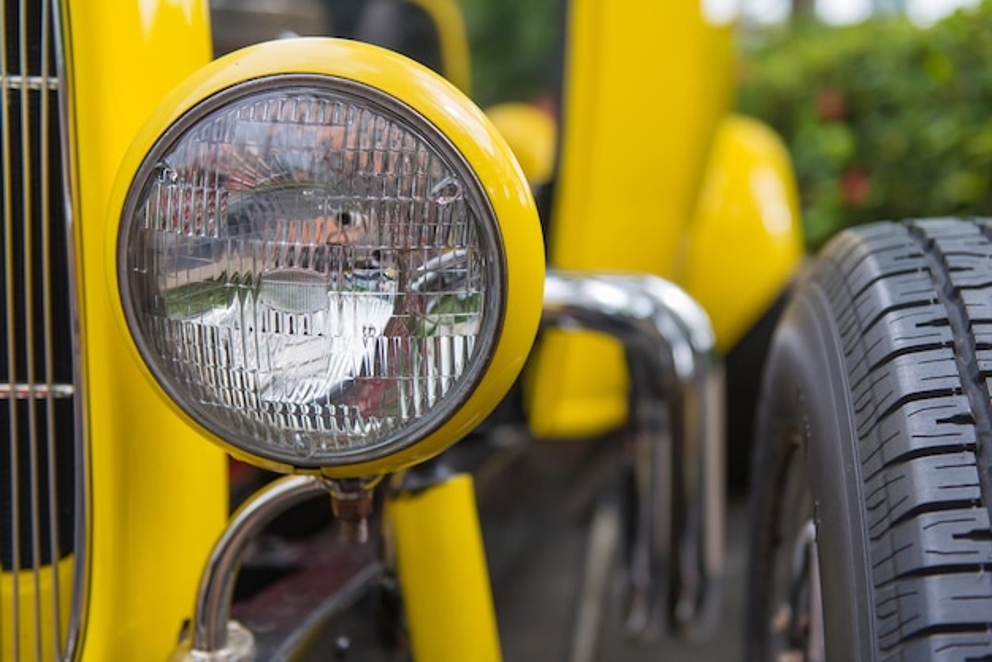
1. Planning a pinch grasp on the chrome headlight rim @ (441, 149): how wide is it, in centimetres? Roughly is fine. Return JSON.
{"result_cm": 18}
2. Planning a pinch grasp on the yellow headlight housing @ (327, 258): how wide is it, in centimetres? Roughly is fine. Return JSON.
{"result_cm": 20}
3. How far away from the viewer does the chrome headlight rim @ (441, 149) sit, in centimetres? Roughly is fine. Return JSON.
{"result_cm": 80}
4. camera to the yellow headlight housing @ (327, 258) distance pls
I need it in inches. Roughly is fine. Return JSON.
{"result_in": 32}
